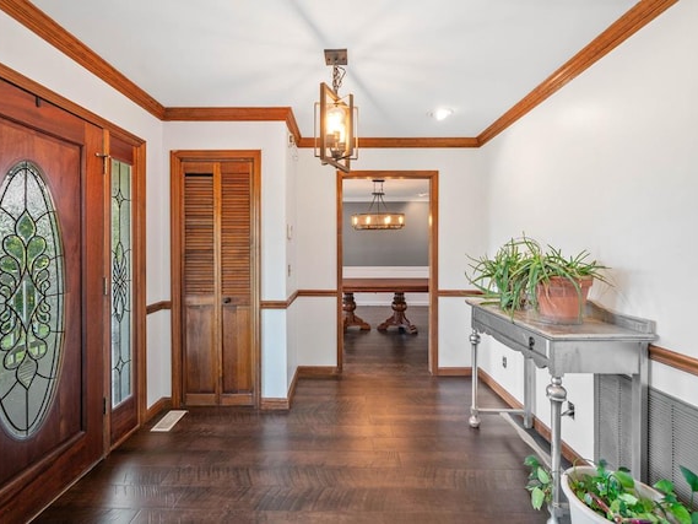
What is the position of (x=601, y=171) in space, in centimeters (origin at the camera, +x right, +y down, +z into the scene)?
(139, -50, 226)

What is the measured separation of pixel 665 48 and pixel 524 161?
1408 mm

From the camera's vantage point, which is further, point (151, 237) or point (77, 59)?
point (151, 237)

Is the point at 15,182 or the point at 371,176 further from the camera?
the point at 371,176

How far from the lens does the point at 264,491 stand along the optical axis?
86.2 inches

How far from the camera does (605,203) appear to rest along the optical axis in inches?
88.1

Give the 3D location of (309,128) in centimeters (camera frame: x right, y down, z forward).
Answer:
(-37, -126, 380)

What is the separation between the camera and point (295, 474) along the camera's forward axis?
2355mm

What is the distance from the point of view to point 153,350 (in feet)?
10.4

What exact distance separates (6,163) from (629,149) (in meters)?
2.98

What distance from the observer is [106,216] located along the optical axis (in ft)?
8.32

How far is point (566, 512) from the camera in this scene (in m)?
1.98

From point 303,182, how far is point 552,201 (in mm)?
2355

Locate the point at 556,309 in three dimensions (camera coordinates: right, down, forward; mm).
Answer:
(1038, 240, 2061)

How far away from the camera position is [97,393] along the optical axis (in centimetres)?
246

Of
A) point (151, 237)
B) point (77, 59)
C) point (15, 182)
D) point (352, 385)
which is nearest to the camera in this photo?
point (15, 182)

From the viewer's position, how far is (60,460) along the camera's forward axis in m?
2.15

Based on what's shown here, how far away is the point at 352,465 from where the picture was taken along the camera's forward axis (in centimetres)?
245

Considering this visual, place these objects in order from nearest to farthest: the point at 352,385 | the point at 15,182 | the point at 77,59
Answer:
the point at 15,182
the point at 77,59
the point at 352,385

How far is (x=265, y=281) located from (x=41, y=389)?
64.9 inches

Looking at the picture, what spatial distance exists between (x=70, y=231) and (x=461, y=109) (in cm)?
295

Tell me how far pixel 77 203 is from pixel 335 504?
7.18ft

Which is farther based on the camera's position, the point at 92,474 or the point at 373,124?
the point at 373,124
